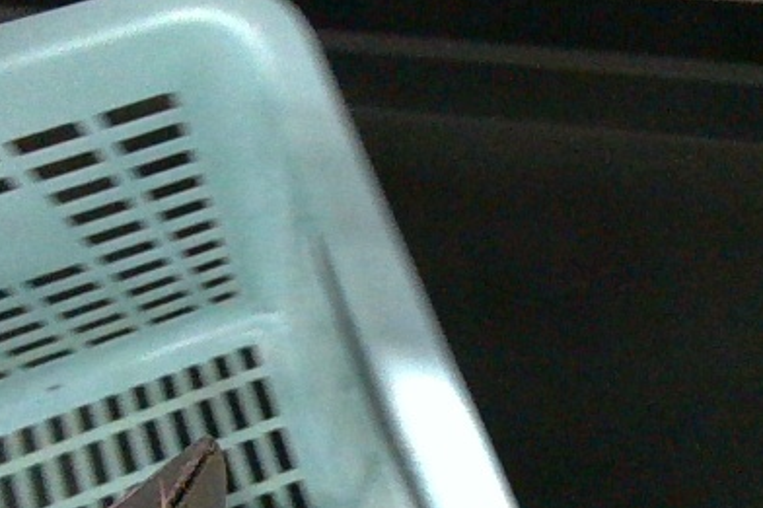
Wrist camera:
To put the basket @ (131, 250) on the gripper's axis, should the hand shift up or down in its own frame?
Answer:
down
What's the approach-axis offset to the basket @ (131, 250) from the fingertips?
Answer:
approximately 212 mm
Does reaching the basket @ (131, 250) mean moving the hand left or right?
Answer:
left
